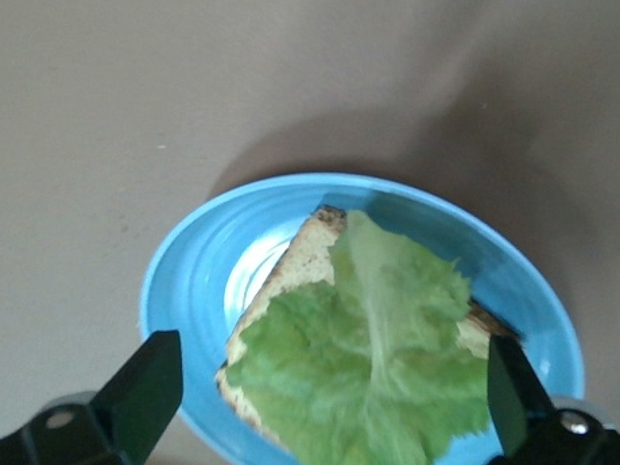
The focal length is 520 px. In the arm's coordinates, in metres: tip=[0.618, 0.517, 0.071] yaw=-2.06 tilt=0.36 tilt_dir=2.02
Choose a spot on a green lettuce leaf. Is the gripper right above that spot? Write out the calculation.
Green lettuce leaf: pixel (353, 368)
Where the gripper would land: (359, 290)
Gap right in the picture ≈ -0.001 m
Gap up in the picture ≈ -0.029 m
Picture right, in the arm's axes = (cos(yaw), sin(yaw)) = (cos(-2.06), sin(-2.06)) = (-0.470, -0.883)
Picture up, in the arm's axes = (-sin(yaw), cos(yaw)) = (0.883, -0.470)
Move = gap right × picture right + gap up × picture up = -0.001 × (-0.470, -0.883) + (-0.029) × (0.883, -0.470) = (-0.025, 0.015) m
New position = tip + move = (0.618, 0.517) + (-0.025, 0.015) = (0.593, 0.532) m
Distance to move = √((-0.025)² + 0.015²) = 0.029 m
Lined up (within 0.02 m)? 0.029 ≥ 0.02, so no
